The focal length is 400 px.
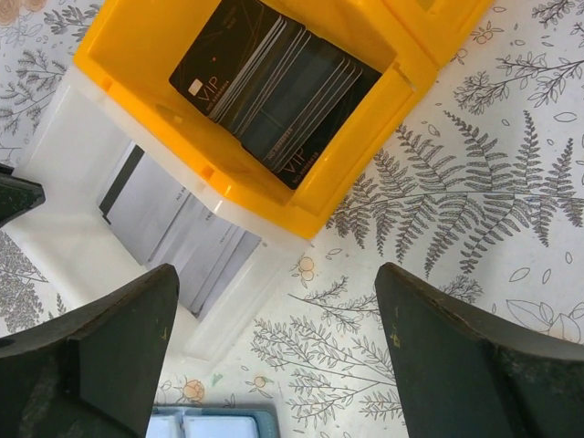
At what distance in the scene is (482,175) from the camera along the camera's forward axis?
23.8 cm

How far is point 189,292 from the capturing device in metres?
0.29

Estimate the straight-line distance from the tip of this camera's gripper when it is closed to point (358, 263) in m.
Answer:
0.12

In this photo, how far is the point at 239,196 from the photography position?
7.76 inches

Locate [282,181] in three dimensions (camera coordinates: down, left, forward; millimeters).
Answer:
(-24, 6, 256)

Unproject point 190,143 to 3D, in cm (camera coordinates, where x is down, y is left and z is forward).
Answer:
(-3.9, 5.3, 20.4)

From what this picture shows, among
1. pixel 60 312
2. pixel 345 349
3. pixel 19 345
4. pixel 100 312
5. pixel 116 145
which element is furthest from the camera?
pixel 60 312

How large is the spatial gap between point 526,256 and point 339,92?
0.14 meters

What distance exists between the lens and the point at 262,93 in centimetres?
26.1

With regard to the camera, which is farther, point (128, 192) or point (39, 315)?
point (39, 315)

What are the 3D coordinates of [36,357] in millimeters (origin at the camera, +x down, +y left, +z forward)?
(23, 42, 63)

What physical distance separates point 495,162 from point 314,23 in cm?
13.7

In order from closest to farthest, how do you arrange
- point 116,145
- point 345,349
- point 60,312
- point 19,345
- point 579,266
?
1. point 19,345
2. point 579,266
3. point 345,349
4. point 116,145
5. point 60,312

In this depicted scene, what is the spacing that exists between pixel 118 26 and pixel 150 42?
24 millimetres

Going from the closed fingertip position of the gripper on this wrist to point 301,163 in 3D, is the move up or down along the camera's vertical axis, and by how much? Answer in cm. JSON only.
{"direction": "up", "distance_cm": 5.5}

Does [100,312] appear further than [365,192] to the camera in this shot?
No

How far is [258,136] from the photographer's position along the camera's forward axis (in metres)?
0.26

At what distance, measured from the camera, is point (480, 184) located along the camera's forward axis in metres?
0.24

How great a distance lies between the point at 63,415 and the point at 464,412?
7.7cm

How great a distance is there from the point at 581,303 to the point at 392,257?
10.4 centimetres

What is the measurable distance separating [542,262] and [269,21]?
22.3 cm

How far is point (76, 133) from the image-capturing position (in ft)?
0.87

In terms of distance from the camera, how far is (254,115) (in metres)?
0.26

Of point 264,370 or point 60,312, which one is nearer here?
point 264,370

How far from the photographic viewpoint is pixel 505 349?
0.07 meters

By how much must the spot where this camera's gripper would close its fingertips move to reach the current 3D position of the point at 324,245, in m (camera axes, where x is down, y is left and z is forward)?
(-0.002, -0.028, 0.120)

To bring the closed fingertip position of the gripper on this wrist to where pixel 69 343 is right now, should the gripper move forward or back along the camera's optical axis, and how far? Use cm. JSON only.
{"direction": "back", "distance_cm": 7.5}
